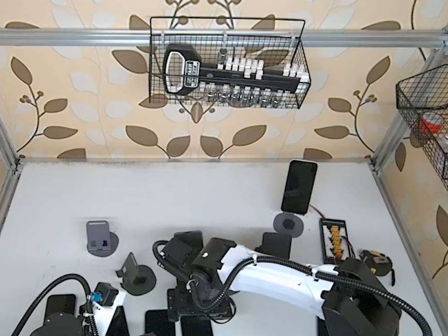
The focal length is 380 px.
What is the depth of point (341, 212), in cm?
109.5
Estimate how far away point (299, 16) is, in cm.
90.9
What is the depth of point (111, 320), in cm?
63.4
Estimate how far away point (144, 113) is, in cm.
112.3
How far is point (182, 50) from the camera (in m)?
0.82
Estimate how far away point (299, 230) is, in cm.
106.5
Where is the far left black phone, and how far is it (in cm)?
(54, 302), 93.4 cm
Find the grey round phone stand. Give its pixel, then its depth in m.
(100, 241), 0.990 m
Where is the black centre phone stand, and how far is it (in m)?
(194, 237), 0.908 m
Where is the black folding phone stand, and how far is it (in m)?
(273, 243), 0.915 m
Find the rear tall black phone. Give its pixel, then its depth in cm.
(296, 198), 99.6 cm
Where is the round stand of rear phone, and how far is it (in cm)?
(290, 224), 107.4 cm
